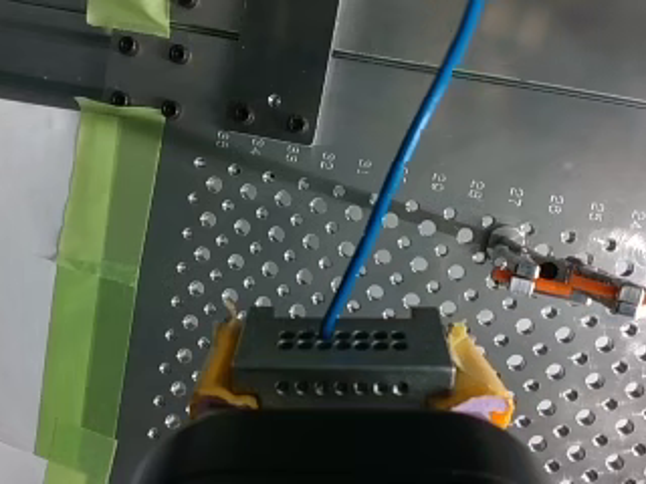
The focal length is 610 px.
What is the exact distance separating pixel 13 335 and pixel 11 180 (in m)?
0.093

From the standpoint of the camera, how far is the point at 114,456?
1.190ft

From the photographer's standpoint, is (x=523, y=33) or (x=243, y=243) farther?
(x=243, y=243)

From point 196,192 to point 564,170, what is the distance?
0.643 feet

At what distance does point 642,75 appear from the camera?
298mm

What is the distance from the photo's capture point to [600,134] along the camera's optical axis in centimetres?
30.4

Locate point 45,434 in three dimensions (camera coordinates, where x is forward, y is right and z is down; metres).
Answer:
(0.370, -0.168, 0.117)

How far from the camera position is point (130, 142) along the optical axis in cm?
34.6

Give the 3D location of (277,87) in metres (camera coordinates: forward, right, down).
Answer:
(0.325, -0.024, -0.082)

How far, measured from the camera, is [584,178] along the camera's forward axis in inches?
12.07

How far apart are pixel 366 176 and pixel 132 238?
0.139m

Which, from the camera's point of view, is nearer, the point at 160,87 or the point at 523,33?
the point at 523,33

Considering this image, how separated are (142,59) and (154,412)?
0.201 m

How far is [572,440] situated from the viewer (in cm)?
31.7

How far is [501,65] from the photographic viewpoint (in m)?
0.310

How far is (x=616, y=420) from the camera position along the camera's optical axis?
1.024 ft

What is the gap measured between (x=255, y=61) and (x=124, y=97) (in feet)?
0.257

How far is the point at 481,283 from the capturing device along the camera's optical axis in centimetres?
31.9

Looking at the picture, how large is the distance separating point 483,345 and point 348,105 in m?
0.147

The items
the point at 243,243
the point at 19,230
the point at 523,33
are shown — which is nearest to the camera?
the point at 523,33

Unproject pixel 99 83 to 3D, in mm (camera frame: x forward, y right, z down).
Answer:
(350, -126, -90)

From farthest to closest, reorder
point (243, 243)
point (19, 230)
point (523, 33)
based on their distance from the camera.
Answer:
point (19, 230) > point (243, 243) > point (523, 33)

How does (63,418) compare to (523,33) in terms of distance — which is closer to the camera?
(523,33)
